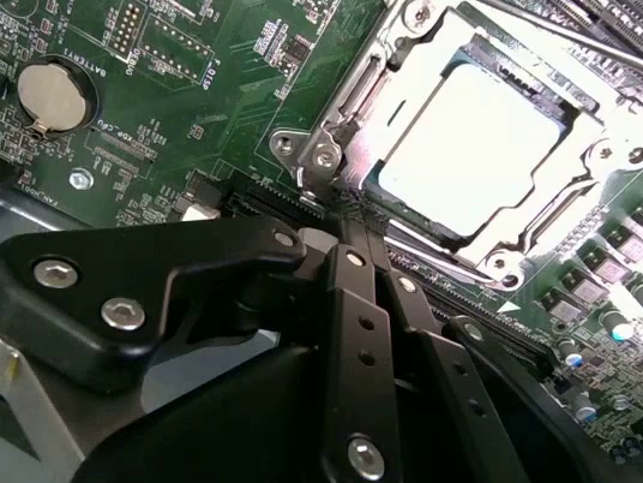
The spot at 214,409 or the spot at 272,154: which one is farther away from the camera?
the spot at 272,154
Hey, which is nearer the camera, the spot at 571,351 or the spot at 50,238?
the spot at 50,238
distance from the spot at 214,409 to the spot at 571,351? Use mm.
158 mm
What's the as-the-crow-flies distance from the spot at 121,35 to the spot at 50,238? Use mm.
83 mm
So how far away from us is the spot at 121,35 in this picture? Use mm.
136 mm
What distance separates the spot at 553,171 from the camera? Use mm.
145 mm
